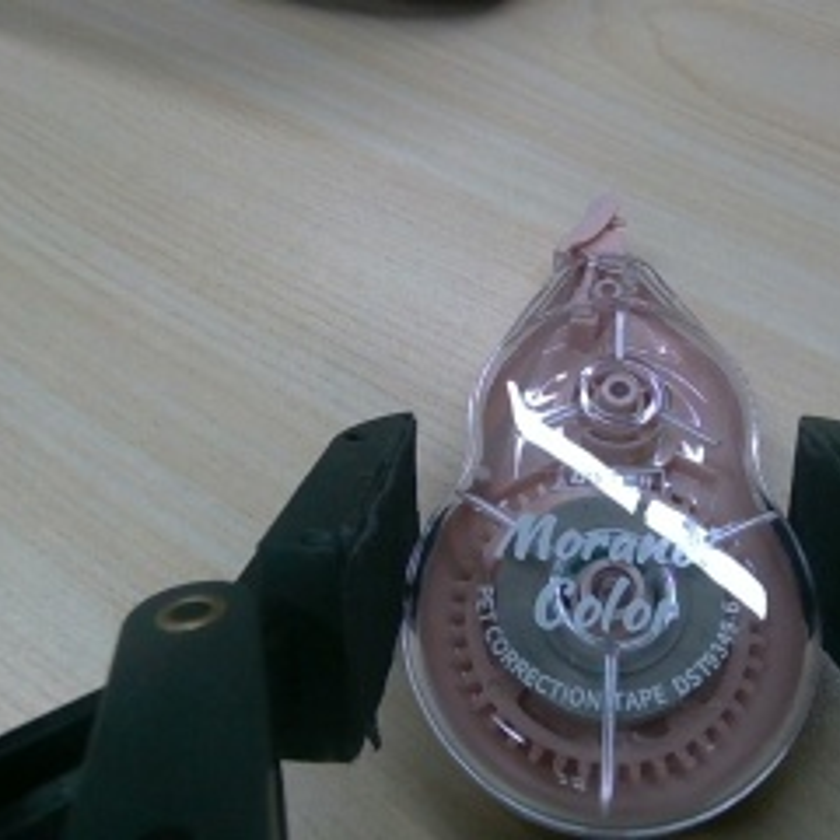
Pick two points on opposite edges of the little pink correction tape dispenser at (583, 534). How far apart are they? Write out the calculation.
True span ~ 4.2 cm
Edges: (415, 593), (759, 474)
Span in the image = sqrt((759 - 415)**2 + (593 - 474)**2) = 364 px
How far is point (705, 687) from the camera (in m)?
0.08
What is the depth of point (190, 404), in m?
0.13
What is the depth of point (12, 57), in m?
0.17
